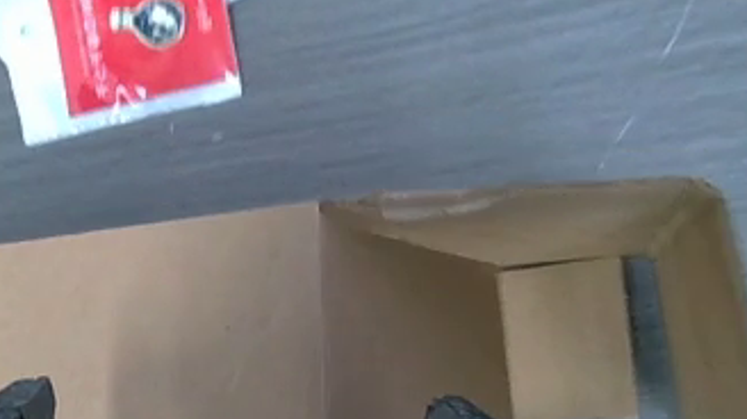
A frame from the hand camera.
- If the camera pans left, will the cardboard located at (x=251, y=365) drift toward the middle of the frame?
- yes
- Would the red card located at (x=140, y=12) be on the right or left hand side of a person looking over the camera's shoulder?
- left
